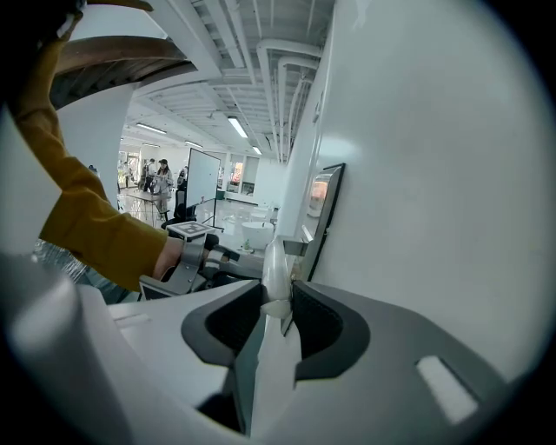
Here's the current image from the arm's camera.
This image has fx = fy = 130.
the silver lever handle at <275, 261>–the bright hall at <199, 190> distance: 244.5 cm
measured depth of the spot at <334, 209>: 14.9 cm
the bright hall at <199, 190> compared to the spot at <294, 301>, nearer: The spot at <294, 301>
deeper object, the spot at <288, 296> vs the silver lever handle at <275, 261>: The silver lever handle at <275, 261>
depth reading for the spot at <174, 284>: 11.0 cm
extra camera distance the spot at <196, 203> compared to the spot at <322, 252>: 191.7 cm
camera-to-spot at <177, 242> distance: 14.6 cm
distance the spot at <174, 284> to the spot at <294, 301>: 12.5 cm
